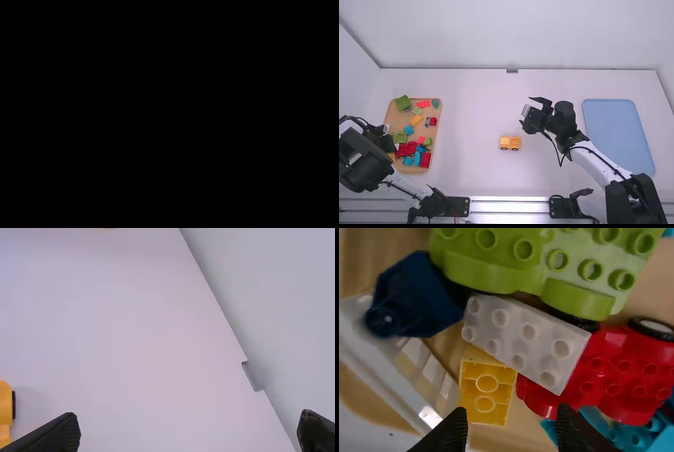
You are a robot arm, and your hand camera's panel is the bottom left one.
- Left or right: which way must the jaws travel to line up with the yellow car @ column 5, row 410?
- left
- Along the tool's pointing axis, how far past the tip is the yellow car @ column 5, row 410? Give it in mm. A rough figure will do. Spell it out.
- seventy-three millimetres
